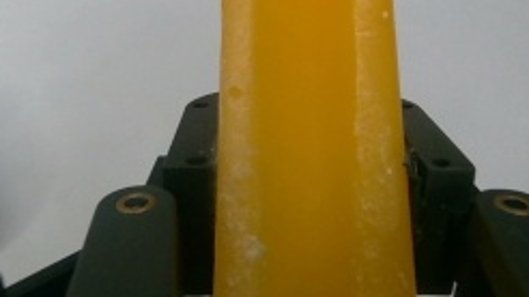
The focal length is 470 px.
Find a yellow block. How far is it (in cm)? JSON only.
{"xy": [315, 270], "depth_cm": 7.3}
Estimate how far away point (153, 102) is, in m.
0.247
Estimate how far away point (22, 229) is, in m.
0.220
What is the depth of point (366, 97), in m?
0.083
